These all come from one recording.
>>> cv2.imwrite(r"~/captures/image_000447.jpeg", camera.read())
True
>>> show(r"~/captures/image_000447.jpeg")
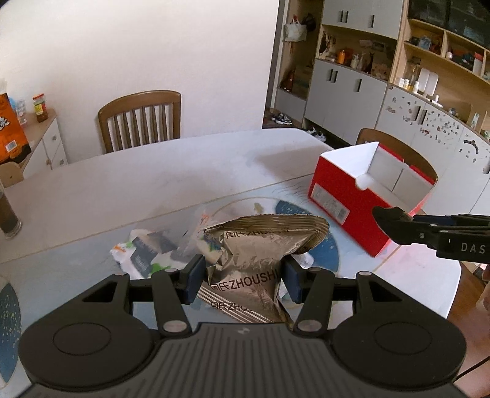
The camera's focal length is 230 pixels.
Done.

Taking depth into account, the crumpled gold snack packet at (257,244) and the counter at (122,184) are 44 cm apart.
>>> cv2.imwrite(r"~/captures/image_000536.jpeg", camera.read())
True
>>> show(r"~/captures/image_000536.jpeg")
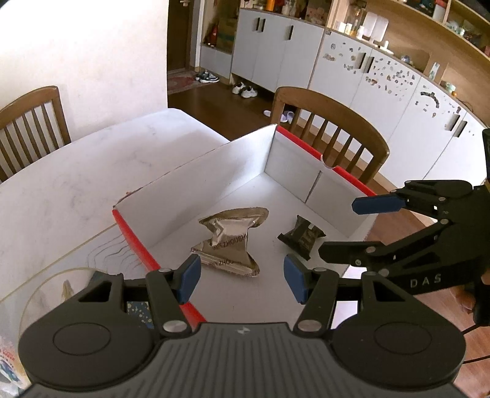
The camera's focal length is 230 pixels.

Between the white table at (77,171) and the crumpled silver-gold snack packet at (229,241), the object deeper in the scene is the white table.
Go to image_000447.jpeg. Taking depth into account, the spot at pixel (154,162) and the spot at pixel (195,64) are 84 cm apart.
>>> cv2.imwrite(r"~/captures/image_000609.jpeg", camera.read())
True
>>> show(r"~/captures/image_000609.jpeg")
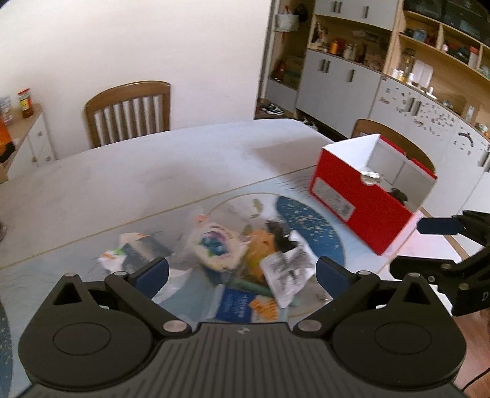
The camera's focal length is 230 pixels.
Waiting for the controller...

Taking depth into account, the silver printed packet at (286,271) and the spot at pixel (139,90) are 108 cm apart.
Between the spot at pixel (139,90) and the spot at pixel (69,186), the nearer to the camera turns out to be the spot at pixel (69,186).
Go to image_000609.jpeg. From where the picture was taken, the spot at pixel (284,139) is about 65 cm away.
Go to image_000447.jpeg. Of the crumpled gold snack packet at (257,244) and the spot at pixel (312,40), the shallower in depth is the crumpled gold snack packet at (257,244).
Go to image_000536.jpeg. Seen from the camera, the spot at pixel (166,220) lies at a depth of 30 cm.
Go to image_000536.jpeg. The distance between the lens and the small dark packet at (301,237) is 32 cm.
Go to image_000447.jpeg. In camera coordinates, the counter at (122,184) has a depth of 47 cm.
